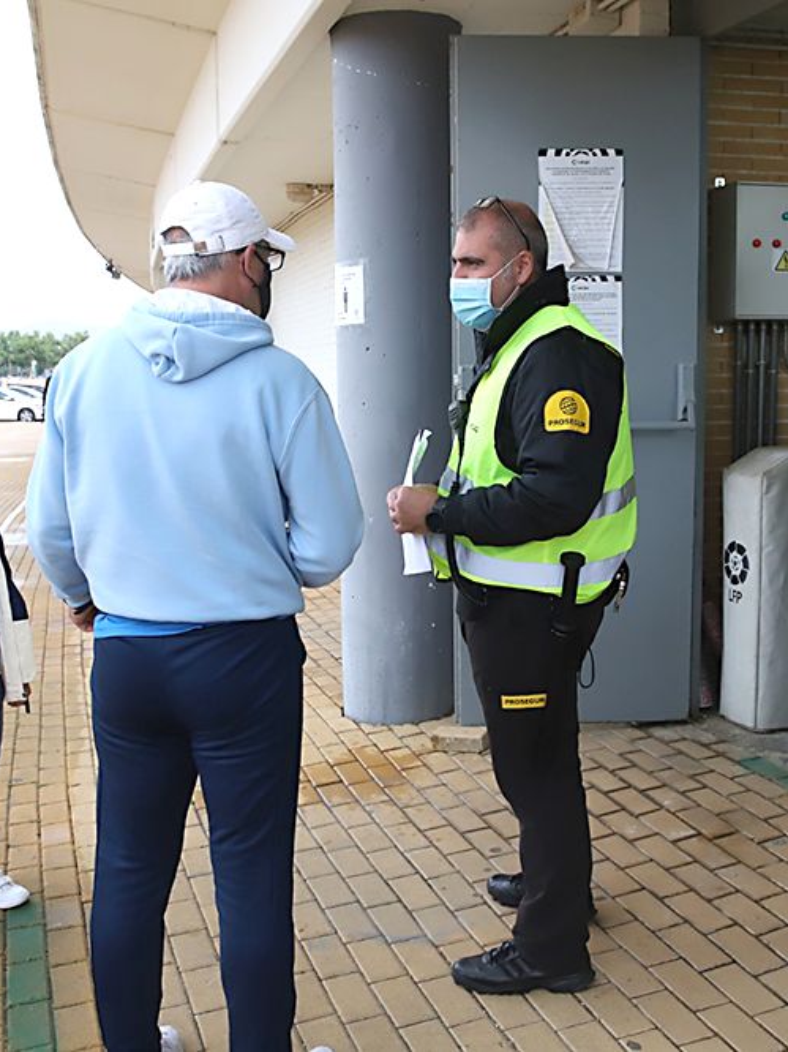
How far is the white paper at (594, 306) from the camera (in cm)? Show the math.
Edge pixels: (617, 274), (617, 350)
Real span ≈ 31.0 cm
Span in pixels = 350 - 274 = 76 px
Focal length ≈ 1140 px
Depth = focal length × real span / span in pixels = 1140 × 31.0 / 76 = 465.0 cm
